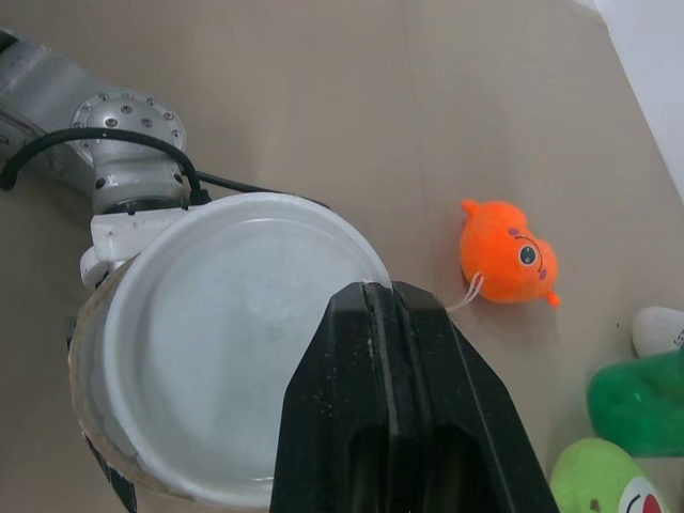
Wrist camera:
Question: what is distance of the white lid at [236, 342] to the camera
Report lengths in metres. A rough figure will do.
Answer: About 0.10 m.

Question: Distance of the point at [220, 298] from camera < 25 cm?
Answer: Yep.

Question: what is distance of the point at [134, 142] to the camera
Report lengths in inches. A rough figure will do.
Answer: About 8 in.

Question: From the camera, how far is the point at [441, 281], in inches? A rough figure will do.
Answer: About 13 in.

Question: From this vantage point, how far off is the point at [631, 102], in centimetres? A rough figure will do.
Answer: About 60 cm.

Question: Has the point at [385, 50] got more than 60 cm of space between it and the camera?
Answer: Nope.

